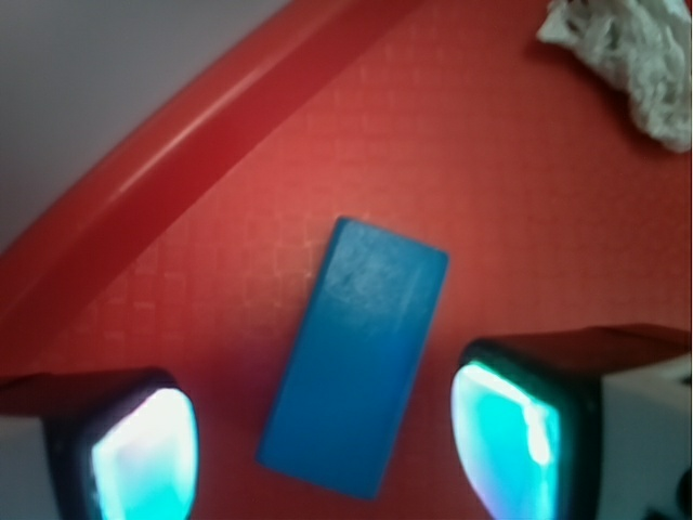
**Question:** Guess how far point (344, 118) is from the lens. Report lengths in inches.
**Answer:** Close to 4.1 inches.

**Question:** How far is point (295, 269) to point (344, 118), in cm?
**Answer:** Looks like 4.7 centimetres.

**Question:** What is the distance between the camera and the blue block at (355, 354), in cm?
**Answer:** Roughly 8.5 centimetres from the viewpoint.

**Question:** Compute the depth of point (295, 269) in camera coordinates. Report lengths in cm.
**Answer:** Estimated at 9.9 centimetres.

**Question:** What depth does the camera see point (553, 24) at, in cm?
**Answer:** It's 10.6 centimetres away.

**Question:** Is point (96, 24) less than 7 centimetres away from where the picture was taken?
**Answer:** No.

